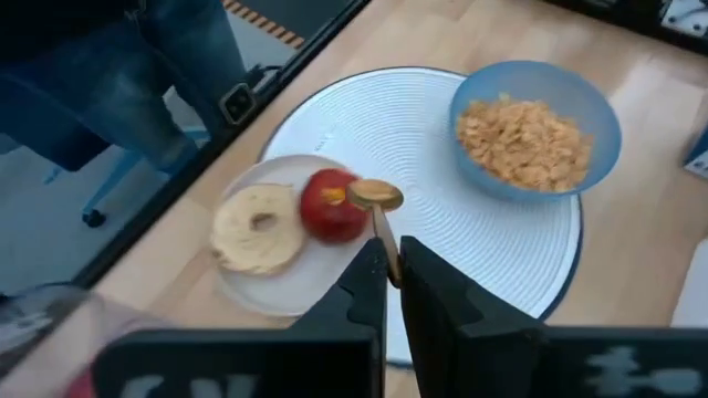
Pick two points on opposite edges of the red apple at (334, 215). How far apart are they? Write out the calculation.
Real size ≈ 7.0 cm
Edges: (334, 169), (334, 242)
Size in pixels = 242 - 169 = 73 px
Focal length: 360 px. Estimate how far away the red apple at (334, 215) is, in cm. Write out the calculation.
Depth = focal length * real size / size in pixels = 360 * 7.0 / 73 = 34.5 cm
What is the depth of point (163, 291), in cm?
39.0
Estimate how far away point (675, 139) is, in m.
0.439
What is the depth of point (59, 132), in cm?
78.6
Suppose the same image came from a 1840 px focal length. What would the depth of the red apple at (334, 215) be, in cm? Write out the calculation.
Depth = focal length * real size / size in pixels = 1840 * 7.0 / 73 = 176.4 cm
